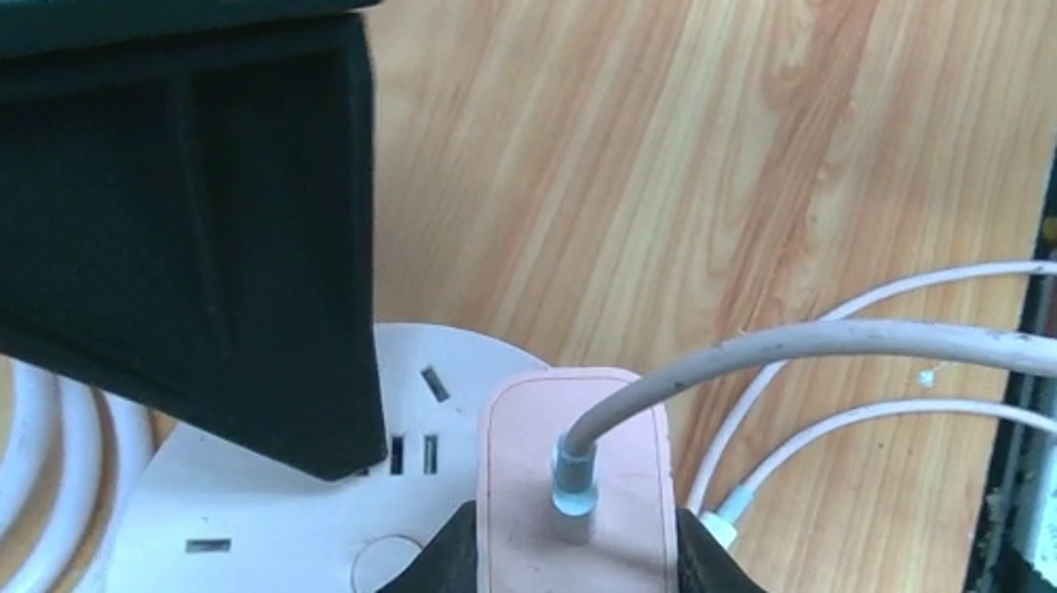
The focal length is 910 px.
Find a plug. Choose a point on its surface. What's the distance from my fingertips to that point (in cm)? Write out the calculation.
Where the fingertips would meet: pixel (583, 522), depth ~ 14.9 cm
Plug: pixel (574, 545), depth ~ 12.4 cm
Forward = object depth - fingertip depth = 12.4 - 14.9 = -2.5 cm
Right of the fingertips ~ -0.1 cm
Down from the fingertips ~ 0.0 cm
Straight-line distance = sqrt(forward**2 + right**2 + down**2) = sqrt((-2.5)**2 + (-0.1)**2 + 0.0**2) = 2.5 cm
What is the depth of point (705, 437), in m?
0.208
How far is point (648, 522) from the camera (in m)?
0.125
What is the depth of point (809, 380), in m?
0.215
